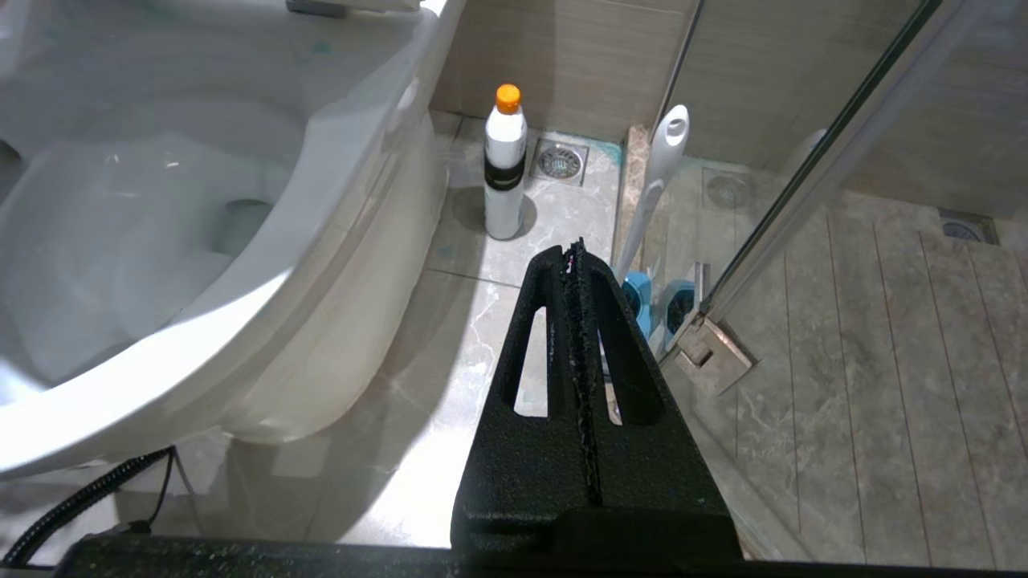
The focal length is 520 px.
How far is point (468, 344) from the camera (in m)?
0.780
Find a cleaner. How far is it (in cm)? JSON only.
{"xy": [504, 123], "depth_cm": 67.6}
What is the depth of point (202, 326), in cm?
34.6
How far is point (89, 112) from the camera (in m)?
0.505
